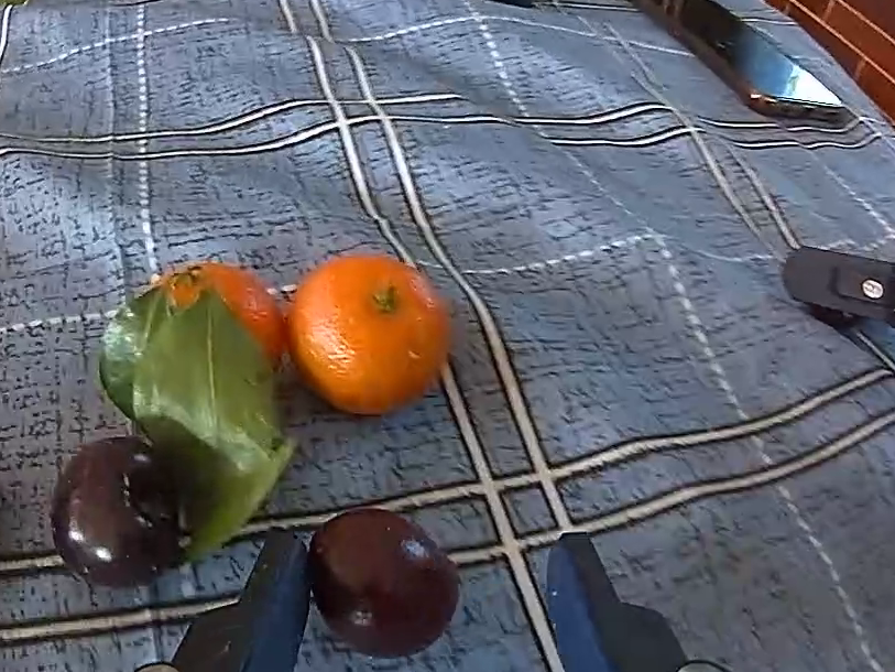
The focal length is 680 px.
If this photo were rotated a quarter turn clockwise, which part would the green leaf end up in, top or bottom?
top
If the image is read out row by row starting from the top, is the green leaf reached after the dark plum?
no
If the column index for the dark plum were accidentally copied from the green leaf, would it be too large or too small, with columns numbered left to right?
too small
